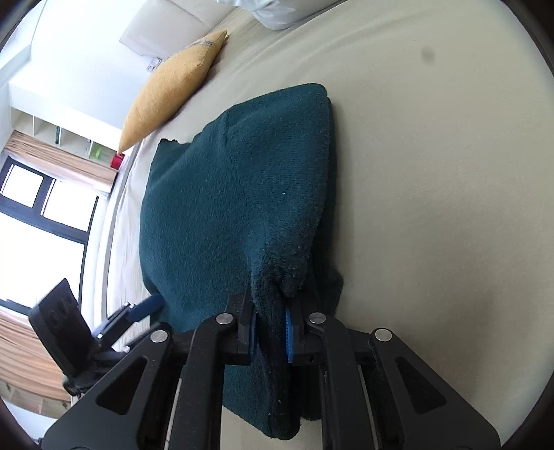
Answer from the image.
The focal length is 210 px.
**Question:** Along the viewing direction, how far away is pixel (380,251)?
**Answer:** 0.097 metres

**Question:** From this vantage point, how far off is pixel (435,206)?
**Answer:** 0.082 metres

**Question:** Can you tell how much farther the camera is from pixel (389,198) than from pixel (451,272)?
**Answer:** 0.028 metres

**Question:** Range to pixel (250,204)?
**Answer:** 0.118 metres

